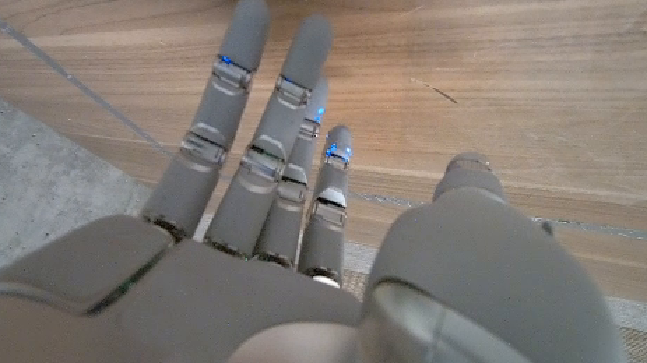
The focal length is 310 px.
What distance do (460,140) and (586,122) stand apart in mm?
71

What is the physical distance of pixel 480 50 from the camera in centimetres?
18.0

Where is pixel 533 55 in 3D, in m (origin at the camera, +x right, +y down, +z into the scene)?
(0.107, -0.060, 0.174)

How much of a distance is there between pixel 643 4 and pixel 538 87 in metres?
0.054

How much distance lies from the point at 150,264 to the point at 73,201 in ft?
2.219

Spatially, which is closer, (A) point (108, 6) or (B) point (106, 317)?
(B) point (106, 317)

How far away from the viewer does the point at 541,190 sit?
29.2 centimetres

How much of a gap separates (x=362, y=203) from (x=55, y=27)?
0.374 meters

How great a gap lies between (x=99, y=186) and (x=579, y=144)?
74.4 cm

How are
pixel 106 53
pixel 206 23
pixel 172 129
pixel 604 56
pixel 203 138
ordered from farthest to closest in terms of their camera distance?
pixel 172 129 > pixel 106 53 > pixel 206 23 > pixel 604 56 > pixel 203 138

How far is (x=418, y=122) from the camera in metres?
0.247

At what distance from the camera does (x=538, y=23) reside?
158 mm

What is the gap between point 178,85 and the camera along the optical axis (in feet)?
0.942

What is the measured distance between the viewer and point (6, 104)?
44.0 centimetres

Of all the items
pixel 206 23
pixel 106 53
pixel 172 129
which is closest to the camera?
pixel 206 23

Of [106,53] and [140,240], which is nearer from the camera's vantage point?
[140,240]

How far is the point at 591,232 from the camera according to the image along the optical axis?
1.113ft

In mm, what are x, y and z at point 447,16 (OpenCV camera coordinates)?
(61, -77, 165)

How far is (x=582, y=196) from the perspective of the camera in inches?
11.07

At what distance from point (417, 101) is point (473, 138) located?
0.056m

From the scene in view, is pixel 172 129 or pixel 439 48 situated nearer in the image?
pixel 439 48

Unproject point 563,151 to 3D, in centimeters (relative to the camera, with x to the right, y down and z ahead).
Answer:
(16.7, -1.9, 23.7)

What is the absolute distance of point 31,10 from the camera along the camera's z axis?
23.7cm
